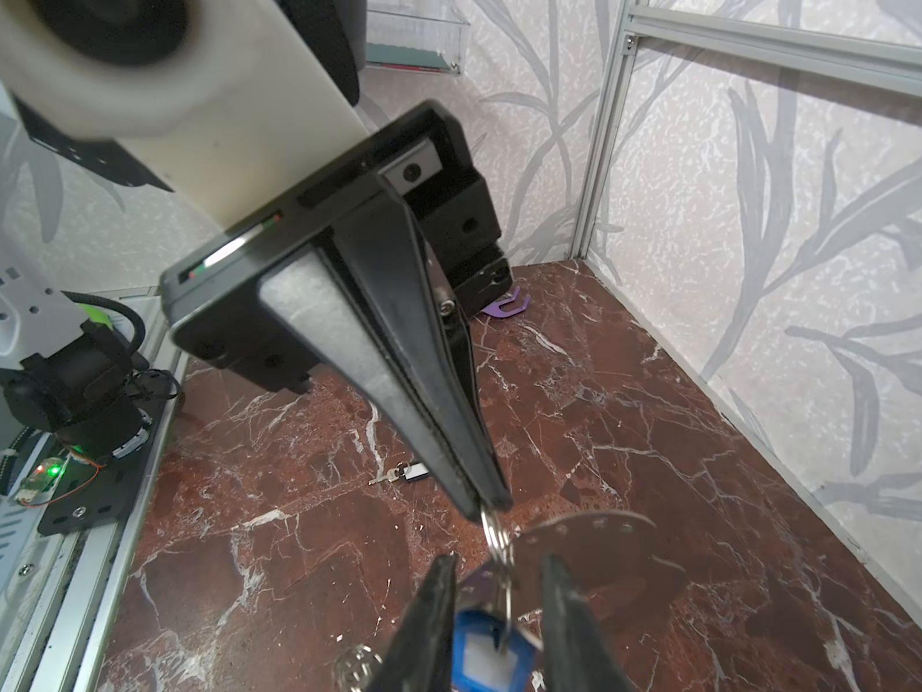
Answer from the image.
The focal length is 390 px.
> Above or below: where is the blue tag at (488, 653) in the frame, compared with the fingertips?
below
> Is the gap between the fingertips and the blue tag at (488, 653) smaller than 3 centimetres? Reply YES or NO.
YES
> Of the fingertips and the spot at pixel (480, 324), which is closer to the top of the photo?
the spot at pixel (480, 324)
